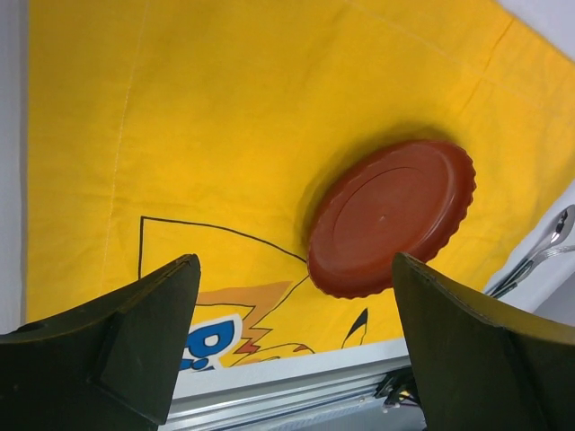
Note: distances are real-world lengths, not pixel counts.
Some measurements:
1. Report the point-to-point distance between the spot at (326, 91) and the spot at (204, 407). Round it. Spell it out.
Thirty-eight centimetres.
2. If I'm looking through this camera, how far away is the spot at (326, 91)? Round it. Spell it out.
Twenty-two centimetres.
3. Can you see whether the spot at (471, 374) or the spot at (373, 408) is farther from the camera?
The spot at (373, 408).
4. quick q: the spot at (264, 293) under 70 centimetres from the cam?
Yep.
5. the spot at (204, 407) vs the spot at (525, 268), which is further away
The spot at (525, 268).
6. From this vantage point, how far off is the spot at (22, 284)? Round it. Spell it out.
Twenty-two centimetres.
